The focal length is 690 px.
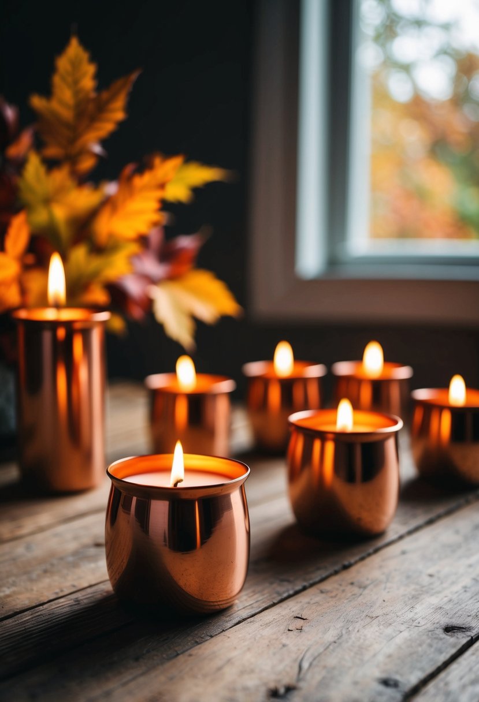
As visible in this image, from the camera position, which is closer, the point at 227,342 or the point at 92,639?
the point at 92,639

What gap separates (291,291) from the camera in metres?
1.35

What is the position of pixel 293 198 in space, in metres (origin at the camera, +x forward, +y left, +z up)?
(1.34, -0.11, 0.30)

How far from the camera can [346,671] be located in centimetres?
44

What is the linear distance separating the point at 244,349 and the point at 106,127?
2.39 ft

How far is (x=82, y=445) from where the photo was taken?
0.79m

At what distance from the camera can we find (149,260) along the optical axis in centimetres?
100

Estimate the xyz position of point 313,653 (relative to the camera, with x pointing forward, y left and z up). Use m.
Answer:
(0.46, -0.05, -0.20)

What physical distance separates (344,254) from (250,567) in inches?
36.4

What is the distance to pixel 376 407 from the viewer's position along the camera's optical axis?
3.11 feet

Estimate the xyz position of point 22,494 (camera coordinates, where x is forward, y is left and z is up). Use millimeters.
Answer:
(793, 250, -165)

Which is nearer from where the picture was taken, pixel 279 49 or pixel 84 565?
pixel 84 565

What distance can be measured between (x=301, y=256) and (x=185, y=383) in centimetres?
54

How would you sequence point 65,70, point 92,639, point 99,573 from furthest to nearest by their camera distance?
point 65,70 → point 99,573 → point 92,639

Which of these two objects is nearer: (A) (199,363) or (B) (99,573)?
(B) (99,573)

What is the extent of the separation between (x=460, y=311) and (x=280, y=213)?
40 centimetres

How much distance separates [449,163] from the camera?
1.37m

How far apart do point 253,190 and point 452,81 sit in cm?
43

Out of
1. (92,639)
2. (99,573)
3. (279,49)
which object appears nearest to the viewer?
(92,639)

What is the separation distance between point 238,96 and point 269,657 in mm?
1175

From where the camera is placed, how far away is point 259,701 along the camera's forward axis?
41cm

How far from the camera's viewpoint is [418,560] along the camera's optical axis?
24.6 inches

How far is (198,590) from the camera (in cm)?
50
